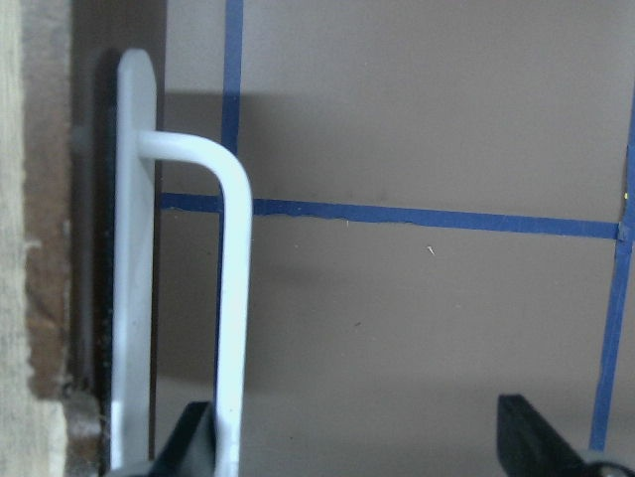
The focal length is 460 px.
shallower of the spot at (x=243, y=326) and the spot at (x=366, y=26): spot at (x=243, y=326)
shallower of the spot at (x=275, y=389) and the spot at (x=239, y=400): spot at (x=239, y=400)
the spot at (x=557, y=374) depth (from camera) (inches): 10.9
